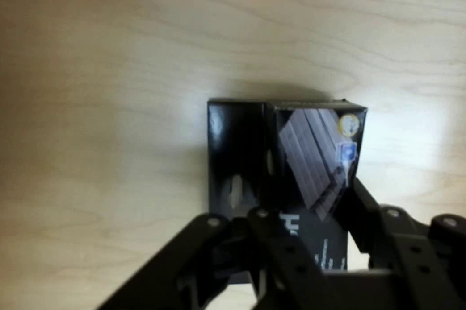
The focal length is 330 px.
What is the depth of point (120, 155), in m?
0.177
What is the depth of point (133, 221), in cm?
18.9
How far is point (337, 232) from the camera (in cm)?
15.1
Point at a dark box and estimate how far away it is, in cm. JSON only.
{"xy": [285, 144], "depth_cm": 13.6}
